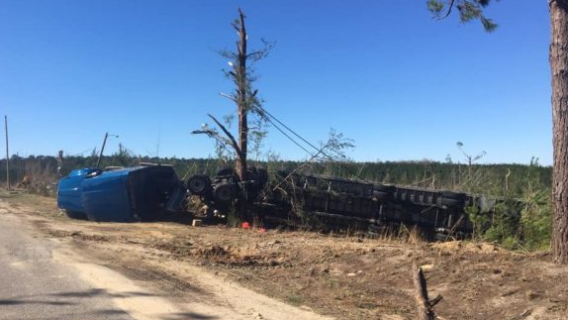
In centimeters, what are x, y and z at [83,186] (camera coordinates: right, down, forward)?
(-712, 95, 1876)

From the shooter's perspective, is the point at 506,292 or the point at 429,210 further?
the point at 429,210

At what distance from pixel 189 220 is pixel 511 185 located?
10.8 m

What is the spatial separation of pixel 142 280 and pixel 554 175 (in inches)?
265

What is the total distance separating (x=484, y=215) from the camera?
520 inches

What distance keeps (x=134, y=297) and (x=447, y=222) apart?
34.4ft

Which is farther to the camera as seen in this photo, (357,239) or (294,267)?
(357,239)

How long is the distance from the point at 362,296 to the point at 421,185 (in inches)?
470

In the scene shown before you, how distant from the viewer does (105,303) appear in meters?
6.86

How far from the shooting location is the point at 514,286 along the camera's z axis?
7391 millimetres

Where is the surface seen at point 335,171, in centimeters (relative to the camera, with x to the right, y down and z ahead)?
(190, 43, 1939)

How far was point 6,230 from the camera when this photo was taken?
47.6 feet

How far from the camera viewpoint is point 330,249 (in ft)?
37.7

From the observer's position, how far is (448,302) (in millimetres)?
7622

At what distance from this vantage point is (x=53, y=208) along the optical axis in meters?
24.1

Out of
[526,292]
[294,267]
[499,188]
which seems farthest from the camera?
[499,188]

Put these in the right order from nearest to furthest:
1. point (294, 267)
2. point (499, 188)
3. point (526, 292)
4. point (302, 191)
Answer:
1. point (526, 292)
2. point (294, 267)
3. point (499, 188)
4. point (302, 191)

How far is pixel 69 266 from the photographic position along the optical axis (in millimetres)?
9401

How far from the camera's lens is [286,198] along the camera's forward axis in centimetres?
1768

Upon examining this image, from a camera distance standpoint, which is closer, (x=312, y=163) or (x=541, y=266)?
(x=541, y=266)

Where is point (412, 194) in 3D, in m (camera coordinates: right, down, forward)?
(3.84, 1.04, 15.88)

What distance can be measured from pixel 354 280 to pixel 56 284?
489 centimetres

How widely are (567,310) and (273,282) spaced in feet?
15.0
